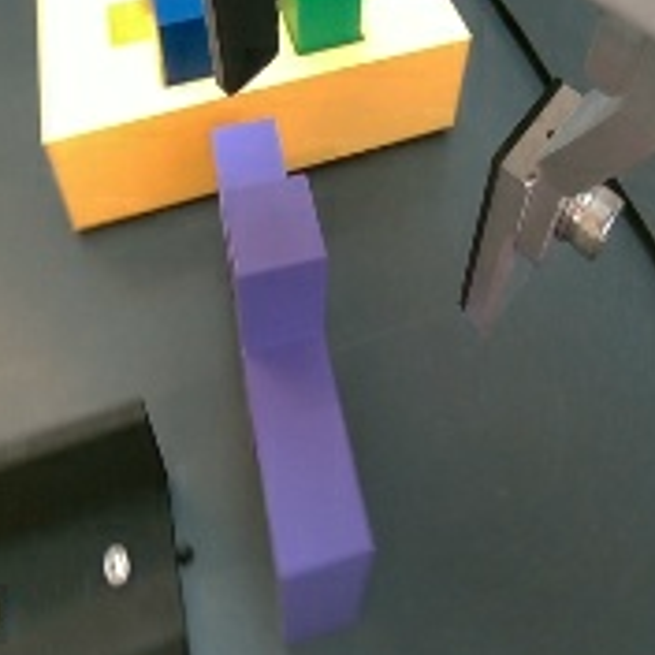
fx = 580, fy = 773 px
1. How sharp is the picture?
It is somewhat soft and blurry, with little fine detail.
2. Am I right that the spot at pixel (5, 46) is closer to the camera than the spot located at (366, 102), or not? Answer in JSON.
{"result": false}
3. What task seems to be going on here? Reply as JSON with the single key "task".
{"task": "handling or assembling colored blocks with a robot gripper"}
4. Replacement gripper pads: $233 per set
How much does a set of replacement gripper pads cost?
A set of replacement gripper pads costs $233.
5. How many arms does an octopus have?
An octopus has eight arms.
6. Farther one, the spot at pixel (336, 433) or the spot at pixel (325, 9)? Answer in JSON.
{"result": "spot at pixel (325, 9)"}
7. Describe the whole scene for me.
A purple block with a raised step lies on a dark gray surface, its far end close to a yellow-orange base. Blue and green blocks and a small yellow patch can be seen on top of the base. Dark and metallic hardware parts, some with shiny screws or bolts, show around the edges of the view.
